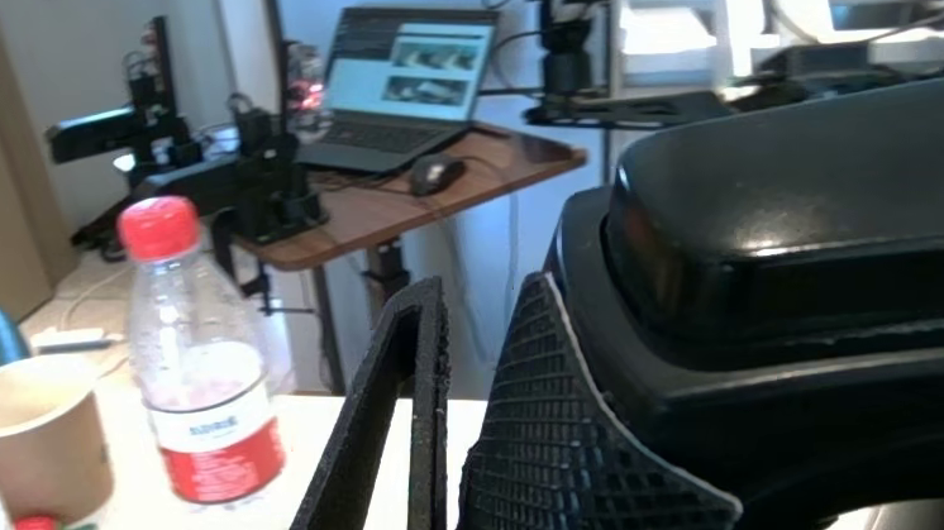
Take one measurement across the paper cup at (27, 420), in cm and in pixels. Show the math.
Actual size ≈ 9.6 cm
Opposite edges: (18, 362), (44, 515)
Size in the image = √((44 − 18)² + (515 − 362)²) = 155 px
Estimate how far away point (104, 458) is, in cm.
49.1
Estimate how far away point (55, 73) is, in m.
2.868
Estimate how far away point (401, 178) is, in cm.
117.8
